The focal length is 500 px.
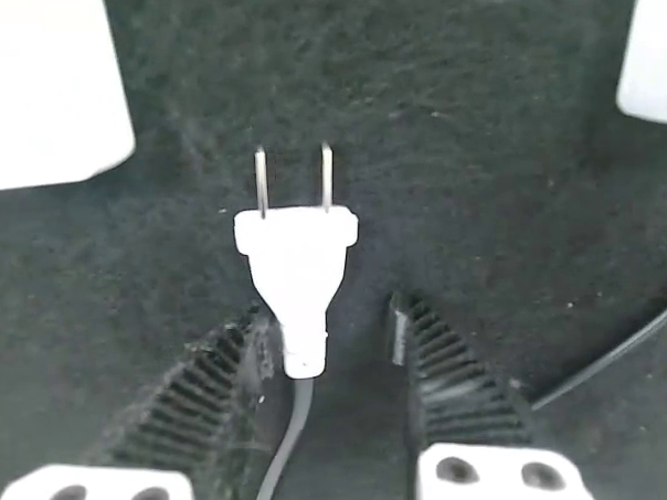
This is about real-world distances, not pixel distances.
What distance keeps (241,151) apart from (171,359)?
5.6 cm

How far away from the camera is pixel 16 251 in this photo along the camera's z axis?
0.11m

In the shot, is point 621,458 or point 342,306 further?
point 621,458

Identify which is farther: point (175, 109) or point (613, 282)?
point (613, 282)

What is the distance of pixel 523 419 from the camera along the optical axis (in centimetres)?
8.8

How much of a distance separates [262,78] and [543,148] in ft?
0.19

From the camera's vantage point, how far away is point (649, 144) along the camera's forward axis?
106 mm

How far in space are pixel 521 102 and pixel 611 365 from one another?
0.252ft

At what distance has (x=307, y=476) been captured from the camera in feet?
0.47

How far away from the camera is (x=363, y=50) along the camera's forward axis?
0.305ft

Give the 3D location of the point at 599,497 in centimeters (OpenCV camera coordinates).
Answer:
(8.2, 7.7, 15.8)

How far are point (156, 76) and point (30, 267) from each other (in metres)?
0.05

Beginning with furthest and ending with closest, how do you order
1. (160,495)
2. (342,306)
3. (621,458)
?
(621,458) > (342,306) > (160,495)

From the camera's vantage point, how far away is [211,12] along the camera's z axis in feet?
0.29

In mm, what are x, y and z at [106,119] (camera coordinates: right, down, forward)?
(-41, -24, 90)

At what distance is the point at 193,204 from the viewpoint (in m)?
0.10

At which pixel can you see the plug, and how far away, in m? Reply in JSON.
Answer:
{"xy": [298, 254], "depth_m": 0.100}

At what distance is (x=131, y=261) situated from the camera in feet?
0.36
